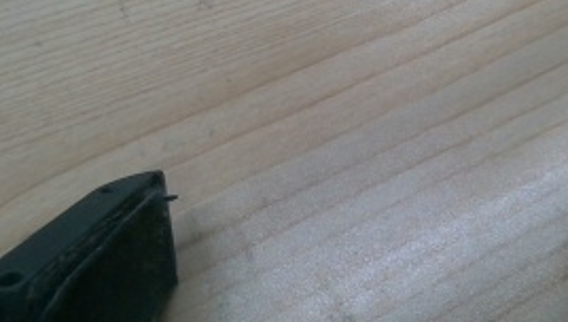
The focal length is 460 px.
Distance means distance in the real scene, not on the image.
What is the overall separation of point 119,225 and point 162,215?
0.01m

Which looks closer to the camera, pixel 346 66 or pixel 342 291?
pixel 342 291

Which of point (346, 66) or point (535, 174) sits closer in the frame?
point (535, 174)

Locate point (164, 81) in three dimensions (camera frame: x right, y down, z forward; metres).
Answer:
(-0.030, -0.021, 0.124)

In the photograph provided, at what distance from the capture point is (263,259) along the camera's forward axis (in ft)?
0.33

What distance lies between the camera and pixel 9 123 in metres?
0.12

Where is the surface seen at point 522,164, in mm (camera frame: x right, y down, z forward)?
(55, 1, 100)

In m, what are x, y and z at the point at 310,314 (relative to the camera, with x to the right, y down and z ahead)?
(0.006, 0.031, 0.093)

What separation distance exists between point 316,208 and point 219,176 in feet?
0.08

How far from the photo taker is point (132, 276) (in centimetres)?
7.6

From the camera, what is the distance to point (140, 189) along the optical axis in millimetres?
80

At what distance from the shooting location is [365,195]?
102 mm

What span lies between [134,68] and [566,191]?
0.11m

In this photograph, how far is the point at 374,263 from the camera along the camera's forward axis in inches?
3.75

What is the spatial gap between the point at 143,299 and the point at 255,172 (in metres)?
0.04

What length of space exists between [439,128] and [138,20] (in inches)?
3.47

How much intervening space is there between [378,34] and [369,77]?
1.4 cm

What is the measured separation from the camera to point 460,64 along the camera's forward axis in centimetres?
11.5

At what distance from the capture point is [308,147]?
11.0cm

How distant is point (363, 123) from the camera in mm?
111
